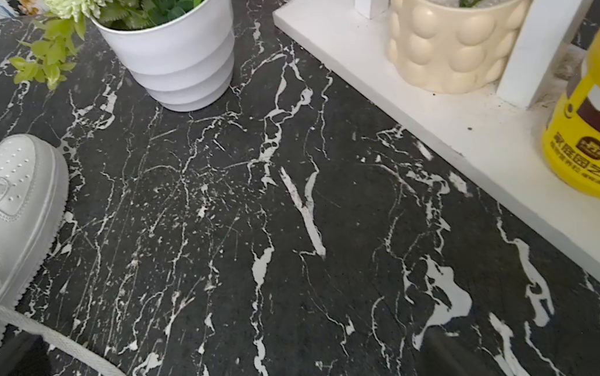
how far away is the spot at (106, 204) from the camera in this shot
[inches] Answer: 13.7 inches
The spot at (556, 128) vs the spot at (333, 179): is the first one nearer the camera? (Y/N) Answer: Y
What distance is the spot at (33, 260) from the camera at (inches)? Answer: 12.2 inches
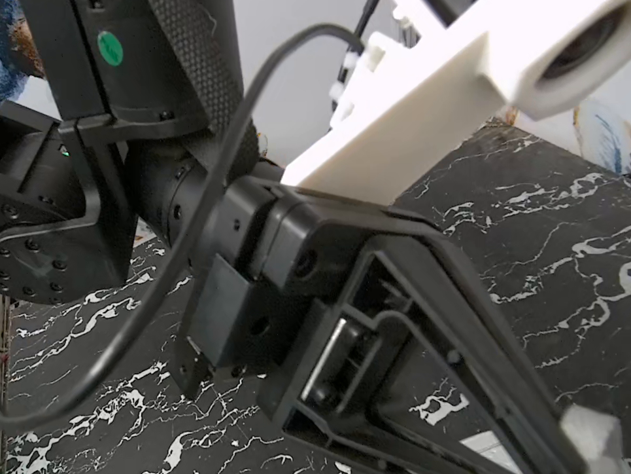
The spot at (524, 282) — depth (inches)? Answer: 18.3 inches
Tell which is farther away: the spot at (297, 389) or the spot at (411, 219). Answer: the spot at (411, 219)
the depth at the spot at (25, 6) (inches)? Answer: 5.6 inches
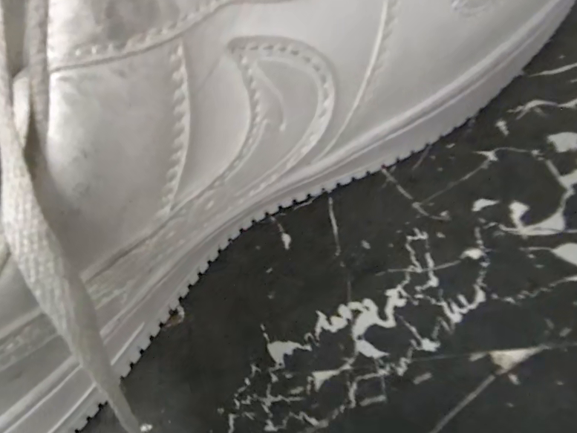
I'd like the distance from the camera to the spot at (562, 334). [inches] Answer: 6.3 inches
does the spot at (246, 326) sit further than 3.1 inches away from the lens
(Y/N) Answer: Y
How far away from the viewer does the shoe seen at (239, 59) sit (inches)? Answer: 3.9 inches
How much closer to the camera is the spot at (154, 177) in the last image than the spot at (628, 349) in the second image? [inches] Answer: 12.2 inches
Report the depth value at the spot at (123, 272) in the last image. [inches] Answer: 4.0 inches
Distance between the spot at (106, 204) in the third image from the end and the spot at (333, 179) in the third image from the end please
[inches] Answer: 8.2 inches
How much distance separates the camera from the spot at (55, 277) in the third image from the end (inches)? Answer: 12.5 inches
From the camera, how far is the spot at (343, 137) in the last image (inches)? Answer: 5.5 inches
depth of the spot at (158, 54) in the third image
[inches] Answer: 3.3 inches
